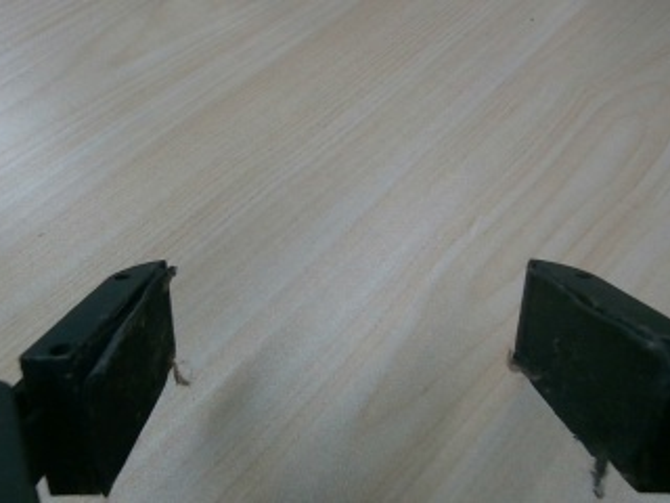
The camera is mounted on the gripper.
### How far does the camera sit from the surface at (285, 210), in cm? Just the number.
15.2

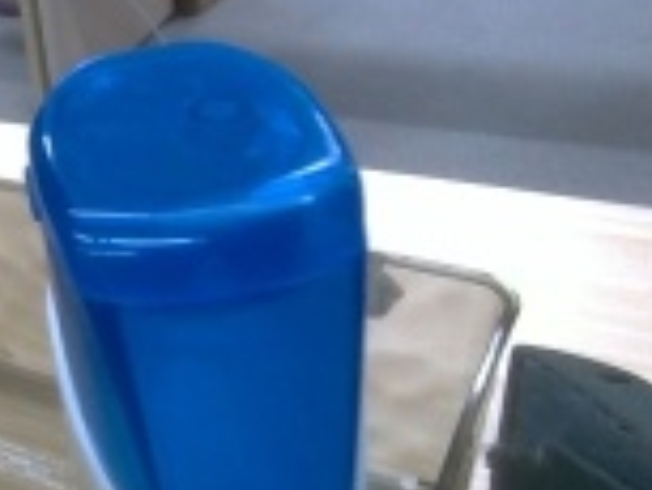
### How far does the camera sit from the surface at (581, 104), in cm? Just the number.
197.9

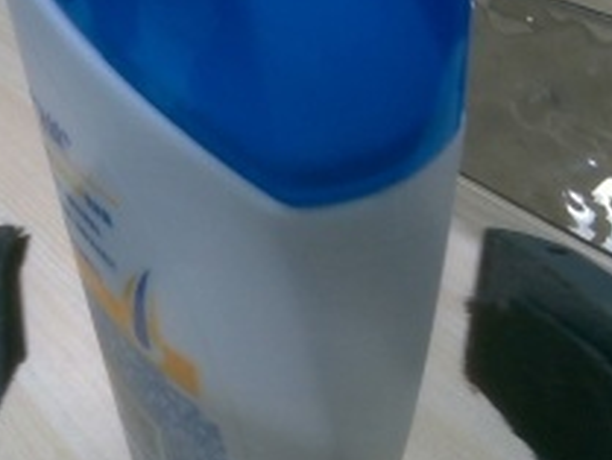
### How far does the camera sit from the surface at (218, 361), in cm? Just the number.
6.9

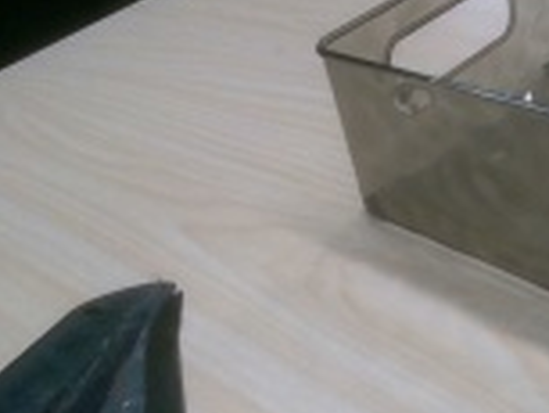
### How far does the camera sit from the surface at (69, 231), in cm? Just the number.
38.7

